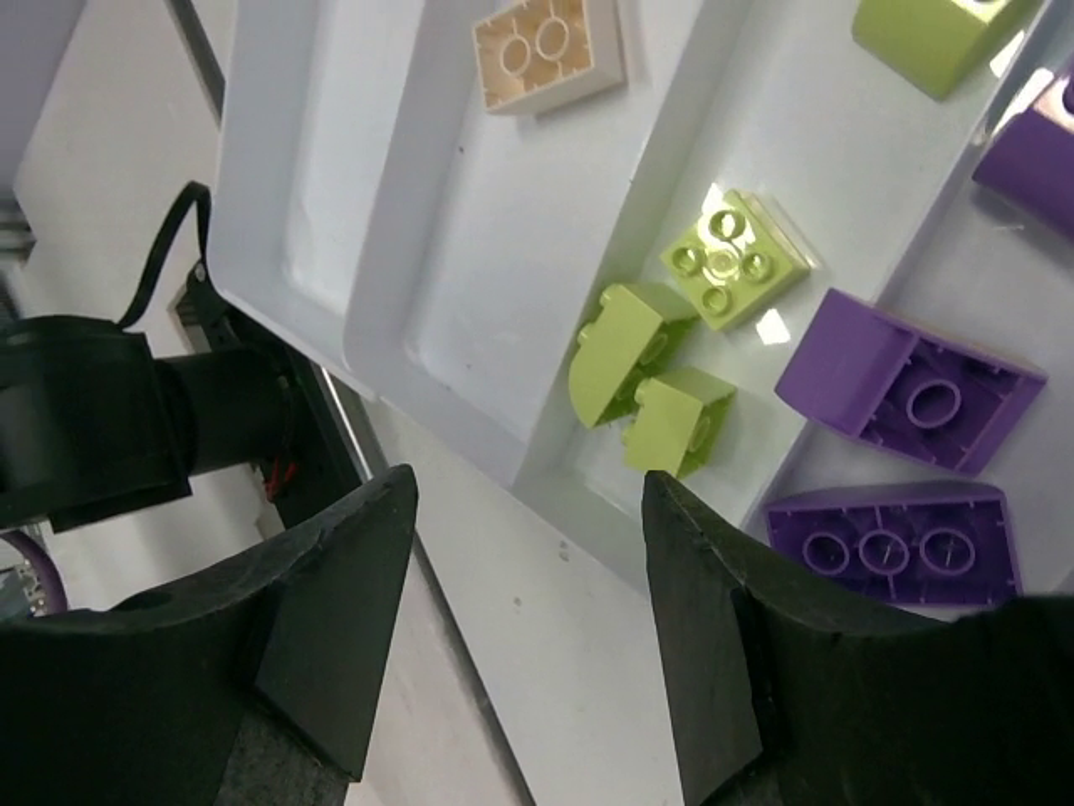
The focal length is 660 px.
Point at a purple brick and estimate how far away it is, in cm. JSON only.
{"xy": [923, 395], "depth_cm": 16.8}
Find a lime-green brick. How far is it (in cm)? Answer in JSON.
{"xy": [643, 323], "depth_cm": 20.9}
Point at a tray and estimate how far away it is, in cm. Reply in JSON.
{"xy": [430, 242], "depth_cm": 29.4}
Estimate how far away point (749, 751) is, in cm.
6.8
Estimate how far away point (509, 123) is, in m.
0.262
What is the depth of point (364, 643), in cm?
11.2
